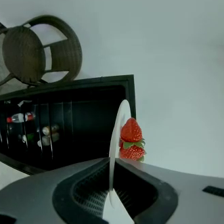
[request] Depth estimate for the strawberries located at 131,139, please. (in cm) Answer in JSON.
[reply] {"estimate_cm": 13.5}
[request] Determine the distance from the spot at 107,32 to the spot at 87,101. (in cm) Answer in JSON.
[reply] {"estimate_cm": 66.9}
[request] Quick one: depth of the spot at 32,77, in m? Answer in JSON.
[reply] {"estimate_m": 0.599}
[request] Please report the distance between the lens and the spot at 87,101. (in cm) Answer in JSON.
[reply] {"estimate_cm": 64.6}
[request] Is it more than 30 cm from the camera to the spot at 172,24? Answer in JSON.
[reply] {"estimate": true}
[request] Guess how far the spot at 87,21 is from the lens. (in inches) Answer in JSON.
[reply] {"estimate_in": 24.8}
